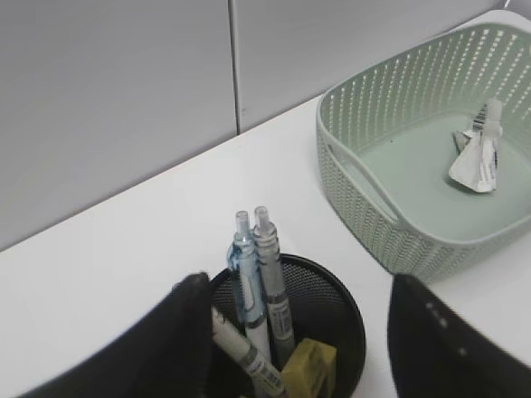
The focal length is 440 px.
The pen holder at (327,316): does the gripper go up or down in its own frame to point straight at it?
Down
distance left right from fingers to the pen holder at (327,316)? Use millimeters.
Right 16 millimeters
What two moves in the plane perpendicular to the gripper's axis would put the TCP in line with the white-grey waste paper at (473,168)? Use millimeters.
Right 145 millimeters; down 41 millimeters
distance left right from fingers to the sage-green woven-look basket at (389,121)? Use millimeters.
Right 83 millimeters
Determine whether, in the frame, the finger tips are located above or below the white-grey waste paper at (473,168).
Below
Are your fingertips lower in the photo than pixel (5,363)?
No
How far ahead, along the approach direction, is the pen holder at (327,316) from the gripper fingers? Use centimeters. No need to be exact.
9 centimeters
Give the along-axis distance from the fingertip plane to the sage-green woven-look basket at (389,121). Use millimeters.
284 millimeters
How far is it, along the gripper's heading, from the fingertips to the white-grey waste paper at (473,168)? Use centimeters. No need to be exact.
25 centimeters
